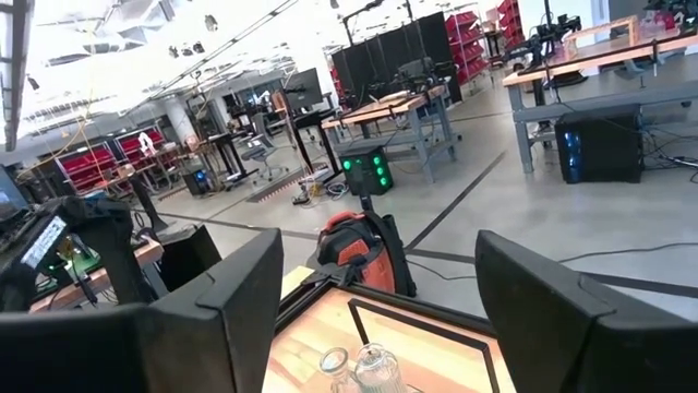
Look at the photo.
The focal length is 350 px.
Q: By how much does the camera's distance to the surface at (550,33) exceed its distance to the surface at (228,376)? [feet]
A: 9.6 ft, approximately.
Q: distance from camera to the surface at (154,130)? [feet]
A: It's roughly 17.2 ft from the lens.
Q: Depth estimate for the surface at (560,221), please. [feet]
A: Roughly 8.1 ft from the viewpoint.
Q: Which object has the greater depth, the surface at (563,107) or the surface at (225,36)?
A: The surface at (225,36) is deeper.
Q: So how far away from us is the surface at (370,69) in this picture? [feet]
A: Roughly 15.6 ft from the viewpoint.
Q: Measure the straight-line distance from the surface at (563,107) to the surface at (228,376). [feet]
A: Around 11.3 ft, point to point.
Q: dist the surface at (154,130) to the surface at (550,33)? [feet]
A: 17.0 ft
